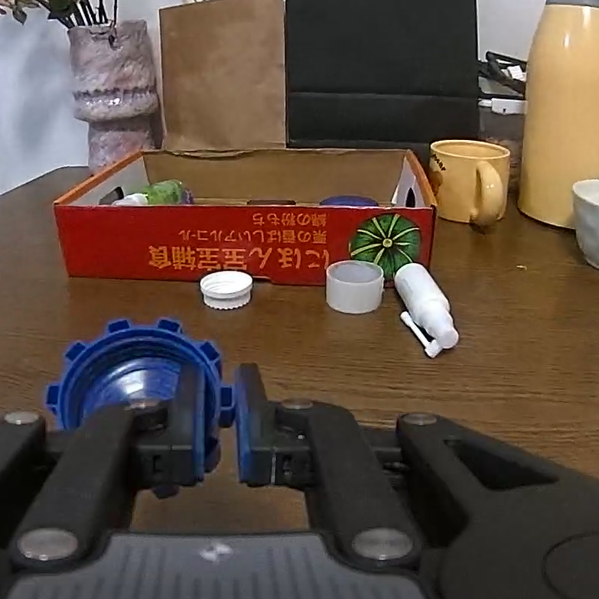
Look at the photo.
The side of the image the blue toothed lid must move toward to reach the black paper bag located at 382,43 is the right.
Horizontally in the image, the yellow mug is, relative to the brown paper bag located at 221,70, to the right.
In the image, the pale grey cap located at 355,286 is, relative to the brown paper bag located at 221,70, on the right.
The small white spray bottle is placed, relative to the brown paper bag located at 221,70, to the right in this shot.
